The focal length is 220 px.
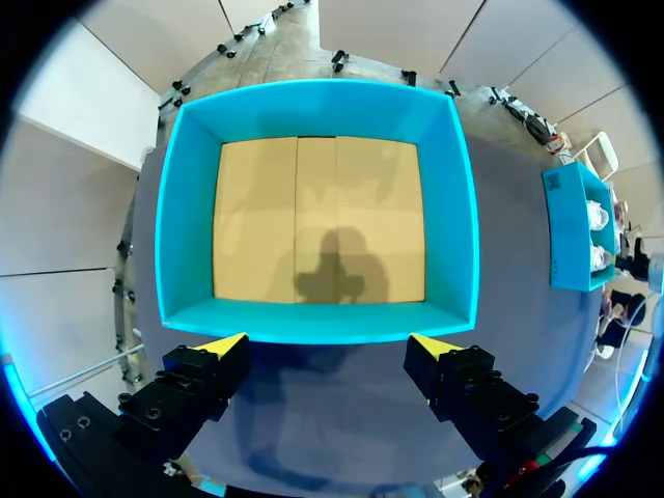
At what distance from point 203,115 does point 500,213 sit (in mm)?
562

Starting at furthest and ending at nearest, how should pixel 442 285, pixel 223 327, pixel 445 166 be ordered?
pixel 442 285 > pixel 445 166 > pixel 223 327

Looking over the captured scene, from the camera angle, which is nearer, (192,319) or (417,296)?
(192,319)

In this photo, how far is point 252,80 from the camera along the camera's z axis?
1142mm

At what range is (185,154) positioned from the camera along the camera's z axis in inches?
9.23

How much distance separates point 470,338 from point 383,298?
0.213 m

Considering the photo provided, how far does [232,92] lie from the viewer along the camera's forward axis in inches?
8.13

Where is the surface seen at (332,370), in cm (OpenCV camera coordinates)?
(0.4, 20.1, 34.2)

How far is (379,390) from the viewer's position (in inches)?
13.48

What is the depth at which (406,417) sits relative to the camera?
0.343 metres

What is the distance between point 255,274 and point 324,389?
0.237 metres

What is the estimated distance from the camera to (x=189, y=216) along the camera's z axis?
0.871 feet

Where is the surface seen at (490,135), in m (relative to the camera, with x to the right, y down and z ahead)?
(1.206, -0.895, 1.140)

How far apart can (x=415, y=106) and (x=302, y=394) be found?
0.501m

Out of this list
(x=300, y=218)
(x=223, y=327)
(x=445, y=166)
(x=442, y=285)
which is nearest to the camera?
(x=223, y=327)

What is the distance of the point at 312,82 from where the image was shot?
206mm

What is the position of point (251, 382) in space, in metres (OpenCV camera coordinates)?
(-0.146, 0.238, 0.340)

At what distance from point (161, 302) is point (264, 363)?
21.2cm

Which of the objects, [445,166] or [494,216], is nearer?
[445,166]

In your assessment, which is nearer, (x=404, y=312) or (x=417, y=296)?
(x=404, y=312)

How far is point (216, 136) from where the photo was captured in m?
0.306

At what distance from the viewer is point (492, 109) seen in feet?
3.743

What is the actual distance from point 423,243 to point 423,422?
39.0 centimetres
